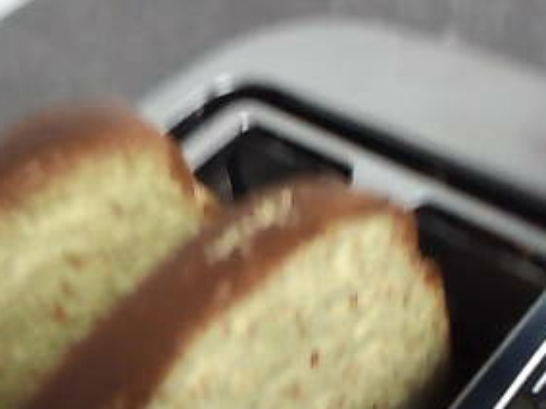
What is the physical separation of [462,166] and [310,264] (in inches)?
3.14

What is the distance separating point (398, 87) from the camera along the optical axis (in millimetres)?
246

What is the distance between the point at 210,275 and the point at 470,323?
0.08 m

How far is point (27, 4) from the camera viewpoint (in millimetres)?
649

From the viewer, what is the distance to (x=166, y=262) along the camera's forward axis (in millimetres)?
158

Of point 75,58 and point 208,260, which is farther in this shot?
point 75,58

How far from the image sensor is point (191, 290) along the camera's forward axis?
0.484 ft

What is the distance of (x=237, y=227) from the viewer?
0.524ft

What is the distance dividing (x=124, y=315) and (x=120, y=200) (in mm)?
42

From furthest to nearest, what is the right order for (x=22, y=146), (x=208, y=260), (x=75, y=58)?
(x=75, y=58), (x=22, y=146), (x=208, y=260)

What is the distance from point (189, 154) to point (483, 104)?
7.9 cm

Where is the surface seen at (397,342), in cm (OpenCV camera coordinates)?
(2.5, 2.8, 17.4)

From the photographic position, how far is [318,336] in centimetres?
15.9

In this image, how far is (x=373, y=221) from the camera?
165mm

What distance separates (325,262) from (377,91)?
3.90 inches

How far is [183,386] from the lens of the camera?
141 millimetres

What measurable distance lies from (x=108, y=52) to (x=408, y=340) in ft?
1.50

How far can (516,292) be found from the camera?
20.1 cm

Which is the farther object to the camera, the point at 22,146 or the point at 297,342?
the point at 22,146

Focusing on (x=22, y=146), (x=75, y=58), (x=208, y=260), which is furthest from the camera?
(x=75, y=58)

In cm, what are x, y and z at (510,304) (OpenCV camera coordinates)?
(5.4, 2.3, 20.2)

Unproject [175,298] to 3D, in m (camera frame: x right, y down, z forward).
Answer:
(-0.016, 0.016, 0.147)
